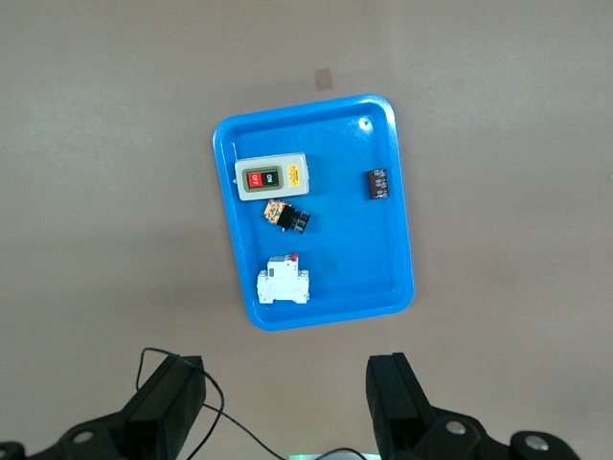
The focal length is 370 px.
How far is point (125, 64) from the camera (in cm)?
53.6
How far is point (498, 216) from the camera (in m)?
0.575
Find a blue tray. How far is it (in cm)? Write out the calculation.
Position in the image: (354, 251)
Edges: (299, 106), (334, 321)
Apparent span = sqrt((334 - 299)^2 + (321 - 106)^2) = 218 px
Physical span ≈ 32.9 cm
Depth = focal length * physical span / apparent span = 370 * 32.9 / 218 = 55.8 cm
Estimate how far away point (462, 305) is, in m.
0.607
